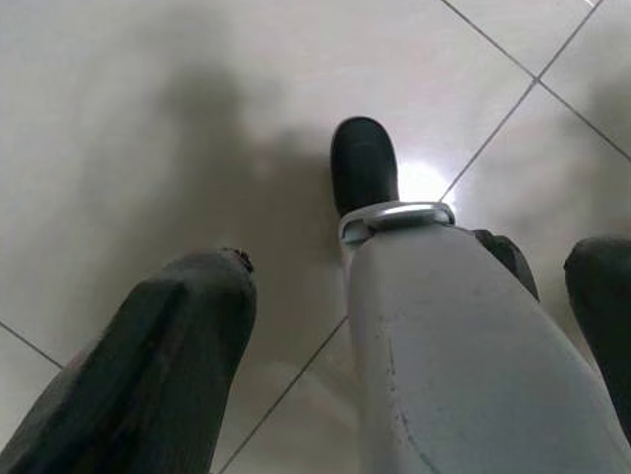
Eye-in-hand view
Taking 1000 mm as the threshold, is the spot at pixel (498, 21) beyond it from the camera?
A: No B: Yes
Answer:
A
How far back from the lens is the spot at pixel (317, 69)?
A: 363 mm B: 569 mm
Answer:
B
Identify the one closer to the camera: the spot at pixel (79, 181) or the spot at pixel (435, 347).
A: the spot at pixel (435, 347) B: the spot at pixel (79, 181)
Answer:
A
